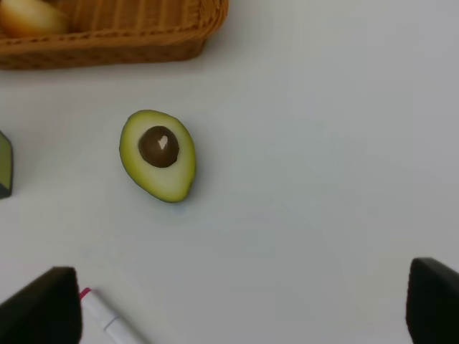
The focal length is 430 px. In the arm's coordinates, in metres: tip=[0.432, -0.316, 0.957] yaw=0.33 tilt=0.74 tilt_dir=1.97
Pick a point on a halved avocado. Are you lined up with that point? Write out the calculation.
Halved avocado: pixel (158, 154)
Spot straight below the gripper: (255, 315)
Offset right in the picture ≈ -0.080 m
Offset up in the picture ≈ 0.132 m
Picture right, in the arm's axes = (cos(yaw), sin(yaw)) = (cos(0.33), sin(0.33)) = (0.946, 0.324)
Picture up, in the arm's axes = (-sin(yaw), cos(yaw)) = (-0.324, 0.946)
Move = offset right * picture right + offset up * picture up = -0.080 * (0.946, 0.324) + 0.132 * (-0.324, 0.946) = (-0.118, 0.099) m
Target = tip + move = (0.432, -0.316) + (-0.118, 0.099) = (0.314, -0.217) m
Distance to move = sqrt((-0.118)^2 + 0.099^2) = 0.154 m
Lined up (within 0.02 m)? 0.154 >= 0.02, so no
